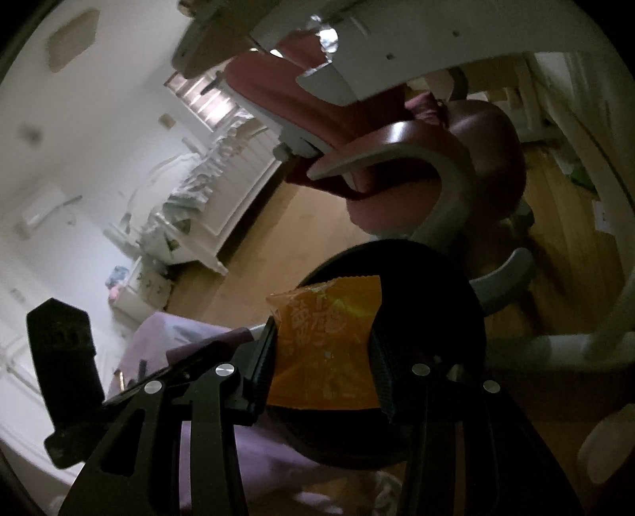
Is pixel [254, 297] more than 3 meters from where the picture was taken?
No.
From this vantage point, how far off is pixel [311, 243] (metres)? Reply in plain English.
The image puts pixel [311, 243] at a depth of 1.341 meters.
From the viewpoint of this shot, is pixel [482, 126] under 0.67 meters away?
Yes.
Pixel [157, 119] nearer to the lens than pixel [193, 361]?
No.
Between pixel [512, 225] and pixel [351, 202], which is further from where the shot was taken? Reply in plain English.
Between pixel [351, 202] and pixel [512, 225], the greater distance from the camera belongs to pixel [512, 225].
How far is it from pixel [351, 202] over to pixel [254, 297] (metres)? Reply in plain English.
The distance separating pixel [351, 202] and pixel [254, 297] is roughly 1.010 meters.
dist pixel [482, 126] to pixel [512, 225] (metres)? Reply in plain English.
A straight line from pixel [482, 126] to pixel [512, 225] would be 0.420 meters long.
